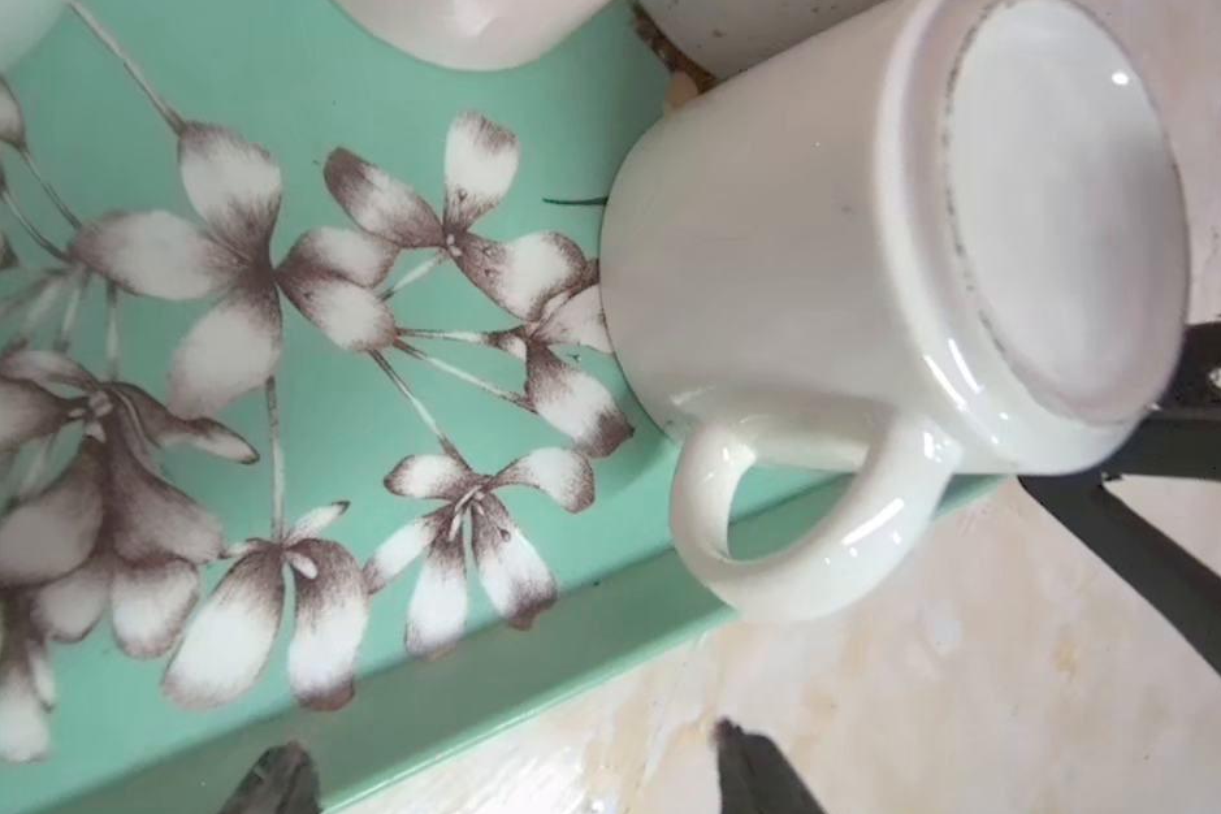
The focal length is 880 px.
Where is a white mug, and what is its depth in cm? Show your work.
Position in the image: (892, 233)
Endpoints: (780, 56), (989, 472)
Size in the image = √((989 − 780)² + (472 − 56)²) = 466 px
Physical size ≈ 7.7 cm
Depth = focal length × physical size ÷ size in the image = 880 × 7.7 ÷ 466 = 14.5 cm
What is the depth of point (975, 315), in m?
0.131
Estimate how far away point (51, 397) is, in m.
0.143
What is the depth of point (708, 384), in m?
0.174
